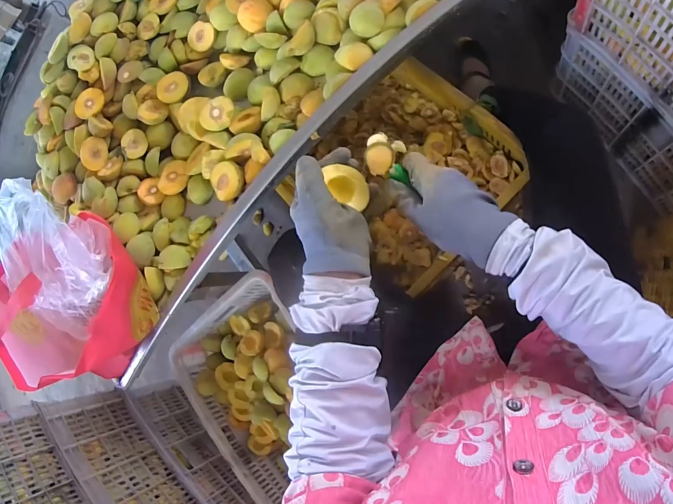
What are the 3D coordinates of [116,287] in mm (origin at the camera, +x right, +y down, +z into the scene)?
(-291, 40, 420)

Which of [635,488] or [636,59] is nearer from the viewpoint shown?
[635,488]

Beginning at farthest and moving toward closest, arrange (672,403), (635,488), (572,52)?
1. (572,52)
2. (672,403)
3. (635,488)

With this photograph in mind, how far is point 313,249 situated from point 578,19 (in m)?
0.583

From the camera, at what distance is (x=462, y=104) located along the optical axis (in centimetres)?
55.4

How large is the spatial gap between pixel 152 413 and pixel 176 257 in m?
0.570

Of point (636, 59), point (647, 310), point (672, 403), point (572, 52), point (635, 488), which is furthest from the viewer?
point (572, 52)

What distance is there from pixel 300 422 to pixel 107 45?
0.699m

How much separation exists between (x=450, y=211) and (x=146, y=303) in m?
0.441

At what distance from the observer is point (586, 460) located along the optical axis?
0.560ft

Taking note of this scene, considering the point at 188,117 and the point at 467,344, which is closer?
the point at 467,344

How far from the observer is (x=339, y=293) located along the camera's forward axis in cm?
32.5

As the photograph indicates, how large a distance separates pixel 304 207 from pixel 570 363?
350 millimetres

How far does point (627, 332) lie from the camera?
222 mm

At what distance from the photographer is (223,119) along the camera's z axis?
1.687 ft

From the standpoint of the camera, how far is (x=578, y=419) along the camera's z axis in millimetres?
223

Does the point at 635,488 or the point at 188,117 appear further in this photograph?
the point at 188,117

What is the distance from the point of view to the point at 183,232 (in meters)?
0.558

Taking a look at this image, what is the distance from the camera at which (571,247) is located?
266 mm

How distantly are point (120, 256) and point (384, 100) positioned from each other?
1.961 feet

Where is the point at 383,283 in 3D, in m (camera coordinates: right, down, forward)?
(0.085, 0.057, 0.670)

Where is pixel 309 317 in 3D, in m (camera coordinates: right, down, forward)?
(-0.025, 0.058, 0.325)

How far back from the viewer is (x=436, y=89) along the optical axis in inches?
23.43
